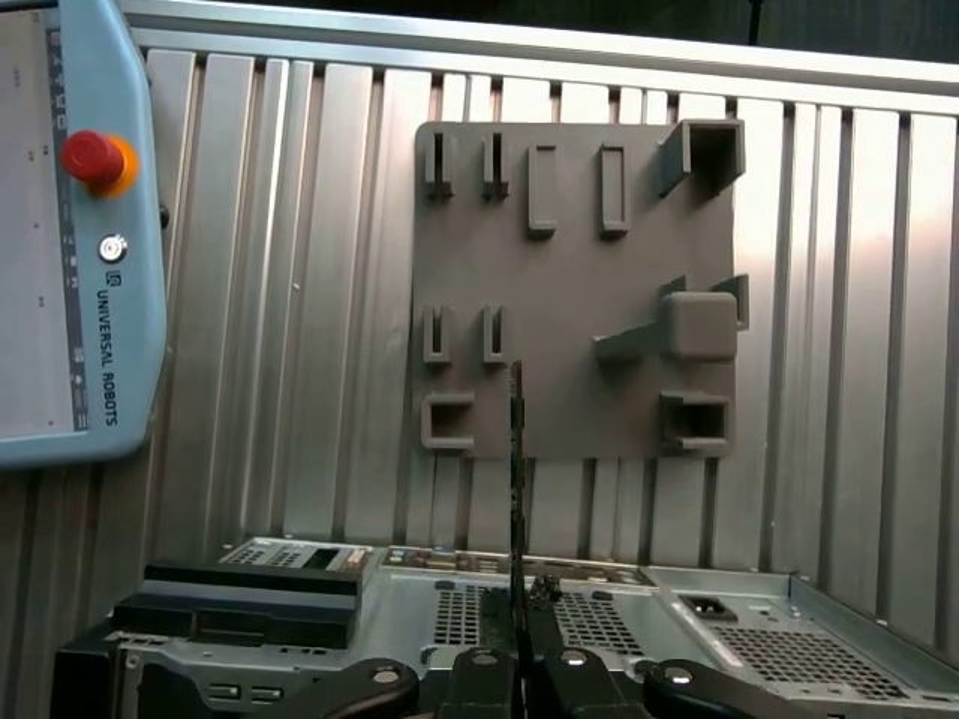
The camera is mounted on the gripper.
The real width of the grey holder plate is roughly 20 centimeters.
